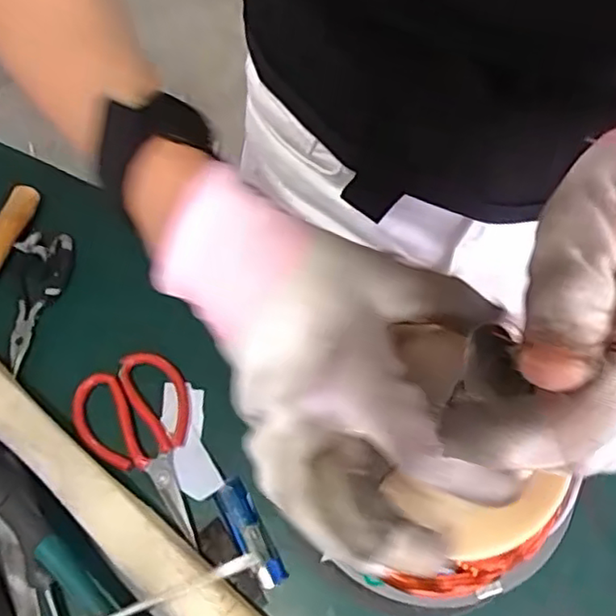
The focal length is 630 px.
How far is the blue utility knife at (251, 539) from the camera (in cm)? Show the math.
Edge pixels: (225, 481), (276, 586)
Actual size across the view ≈ 8.7 cm
Size in pixels = √((276 − 225)² + (586 − 481)²) = 117 px
Depth = focal length × actual size / size in pixels = 630 × 8.7 / 117 = 46.8 cm
